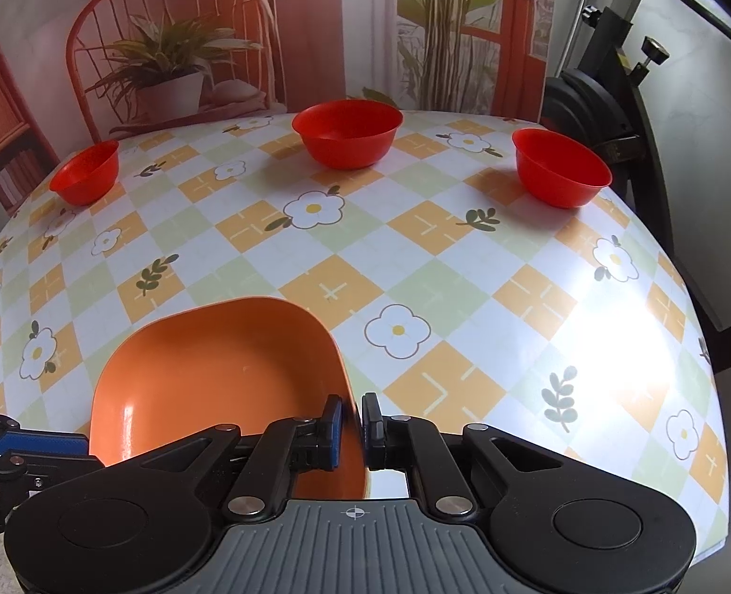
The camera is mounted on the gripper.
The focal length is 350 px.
(1) I want the one farther from the camera, the spot at 253,457 or the spot at 219,407.
Solution: spot at 219,407
(2) Determine the additional camera distance of the potted plant at 169,79 over the table at 461,282. Use centimetres.
Solution: 22.7
(3) Which is the far one, the spot at 462,169 or the spot at 315,32?
Solution: spot at 315,32
